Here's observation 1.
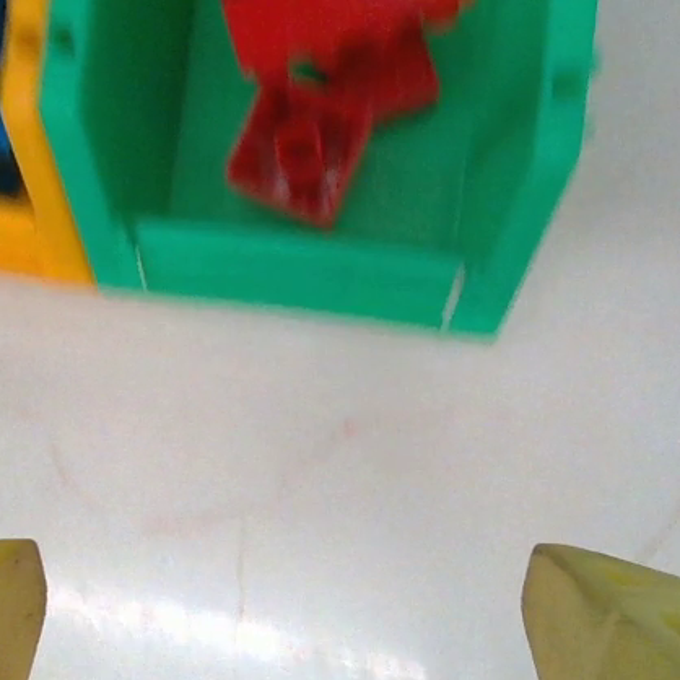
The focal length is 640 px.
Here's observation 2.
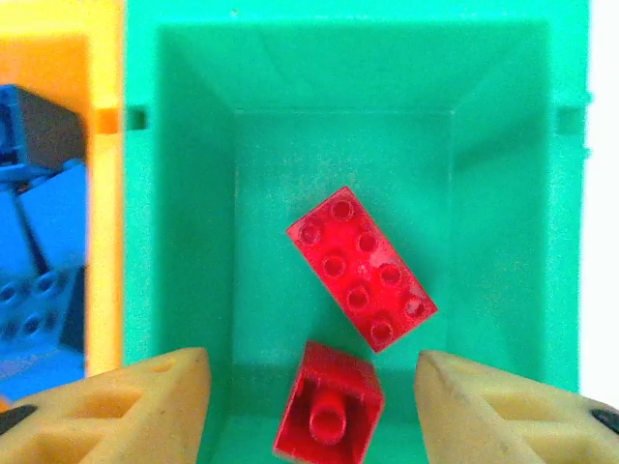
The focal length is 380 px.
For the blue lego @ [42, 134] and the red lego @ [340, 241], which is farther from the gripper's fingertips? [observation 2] The blue lego.
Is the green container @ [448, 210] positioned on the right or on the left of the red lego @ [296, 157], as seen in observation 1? Right.
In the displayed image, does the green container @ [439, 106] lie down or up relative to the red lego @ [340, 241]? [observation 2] Up.
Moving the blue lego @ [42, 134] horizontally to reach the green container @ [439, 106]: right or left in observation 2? Right.
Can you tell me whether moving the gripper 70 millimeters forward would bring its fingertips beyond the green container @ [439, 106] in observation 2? No.
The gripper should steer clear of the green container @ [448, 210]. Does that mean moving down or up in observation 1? Down.
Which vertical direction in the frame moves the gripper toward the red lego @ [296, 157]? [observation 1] Up.
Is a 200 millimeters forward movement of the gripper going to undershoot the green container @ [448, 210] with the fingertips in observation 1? No.
